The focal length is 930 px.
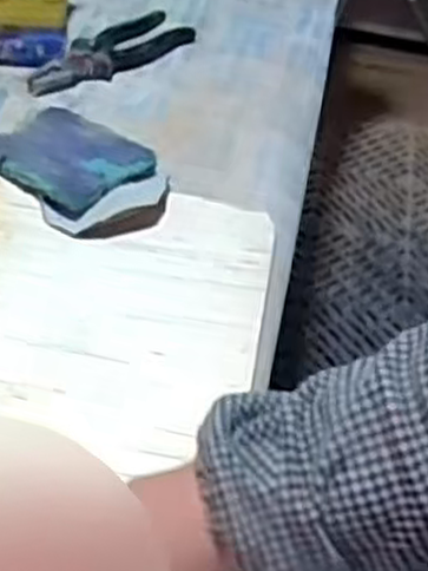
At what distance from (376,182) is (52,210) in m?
1.217

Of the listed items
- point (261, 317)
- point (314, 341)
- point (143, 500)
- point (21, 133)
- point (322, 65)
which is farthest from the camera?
point (314, 341)

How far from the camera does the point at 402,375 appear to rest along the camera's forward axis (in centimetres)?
37.6

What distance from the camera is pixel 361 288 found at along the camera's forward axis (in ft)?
5.560

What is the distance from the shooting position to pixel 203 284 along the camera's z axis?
27.13 inches

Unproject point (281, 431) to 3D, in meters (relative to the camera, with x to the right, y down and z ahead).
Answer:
(0.028, 0.060, 0.391)

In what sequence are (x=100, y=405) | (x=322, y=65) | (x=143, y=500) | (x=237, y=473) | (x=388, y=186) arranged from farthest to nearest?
(x=388, y=186) → (x=322, y=65) → (x=100, y=405) → (x=143, y=500) → (x=237, y=473)

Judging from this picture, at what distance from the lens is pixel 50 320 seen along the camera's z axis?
2.137 feet

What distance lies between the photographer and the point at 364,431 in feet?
1.221

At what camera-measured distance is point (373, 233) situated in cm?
176.8

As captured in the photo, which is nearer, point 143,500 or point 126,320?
point 143,500

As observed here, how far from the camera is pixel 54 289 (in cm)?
67.3

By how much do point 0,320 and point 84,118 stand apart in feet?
0.774

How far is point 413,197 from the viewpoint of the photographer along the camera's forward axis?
71.97 inches

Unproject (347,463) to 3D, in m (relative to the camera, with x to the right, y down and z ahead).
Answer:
(0.052, 0.069, 0.373)

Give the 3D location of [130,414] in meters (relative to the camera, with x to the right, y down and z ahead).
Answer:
(-0.055, 0.083, 0.607)

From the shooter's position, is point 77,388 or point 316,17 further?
point 316,17

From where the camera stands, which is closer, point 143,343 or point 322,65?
point 143,343

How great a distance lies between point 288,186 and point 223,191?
0.058m

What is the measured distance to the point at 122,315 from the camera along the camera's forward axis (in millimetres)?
660

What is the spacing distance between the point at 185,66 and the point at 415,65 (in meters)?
1.364

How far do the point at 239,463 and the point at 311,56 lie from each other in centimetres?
61.4

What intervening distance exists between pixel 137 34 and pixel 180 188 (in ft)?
0.715
